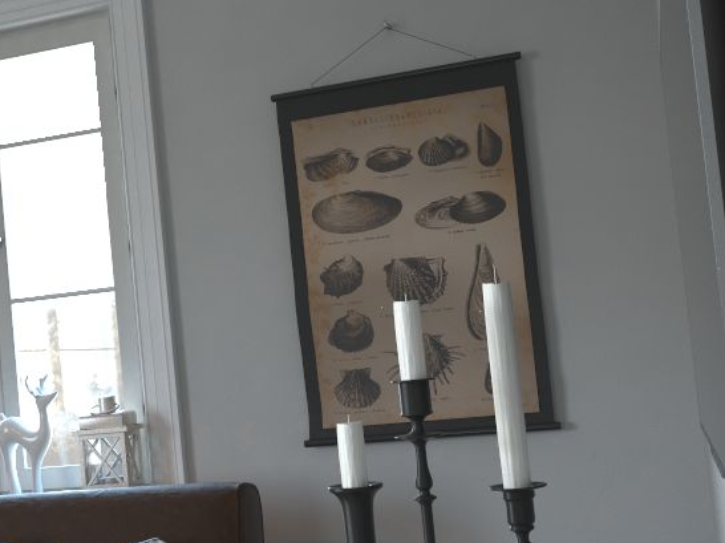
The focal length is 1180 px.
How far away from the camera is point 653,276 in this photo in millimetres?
3544

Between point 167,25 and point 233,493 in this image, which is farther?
point 167,25

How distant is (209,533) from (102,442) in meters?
0.74

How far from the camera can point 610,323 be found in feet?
11.7

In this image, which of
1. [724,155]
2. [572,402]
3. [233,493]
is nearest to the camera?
[724,155]

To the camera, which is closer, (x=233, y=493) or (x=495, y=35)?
(x=233, y=493)

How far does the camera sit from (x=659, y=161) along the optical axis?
11.7 feet

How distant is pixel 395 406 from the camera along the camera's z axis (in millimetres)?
3672

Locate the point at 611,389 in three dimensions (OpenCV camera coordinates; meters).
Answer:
(0.73, 0.35, 3.55)

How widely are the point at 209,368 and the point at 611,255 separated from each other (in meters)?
1.32

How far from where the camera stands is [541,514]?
3.58m

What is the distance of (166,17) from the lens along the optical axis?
3.96 metres

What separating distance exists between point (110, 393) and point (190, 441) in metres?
0.35

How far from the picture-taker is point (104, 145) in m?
4.03

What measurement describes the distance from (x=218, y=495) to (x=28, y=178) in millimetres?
1522

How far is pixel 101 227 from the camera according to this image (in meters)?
4.02

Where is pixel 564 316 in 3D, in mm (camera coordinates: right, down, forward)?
(599, 136, 3596)

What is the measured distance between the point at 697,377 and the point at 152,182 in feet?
8.00

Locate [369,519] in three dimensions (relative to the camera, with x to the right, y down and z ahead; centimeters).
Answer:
(1, 27, 128)

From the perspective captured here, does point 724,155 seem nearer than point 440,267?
Yes

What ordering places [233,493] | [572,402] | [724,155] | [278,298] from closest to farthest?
[724,155] < [233,493] < [572,402] < [278,298]

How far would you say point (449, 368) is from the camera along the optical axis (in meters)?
3.63

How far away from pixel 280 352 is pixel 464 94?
3.25 feet
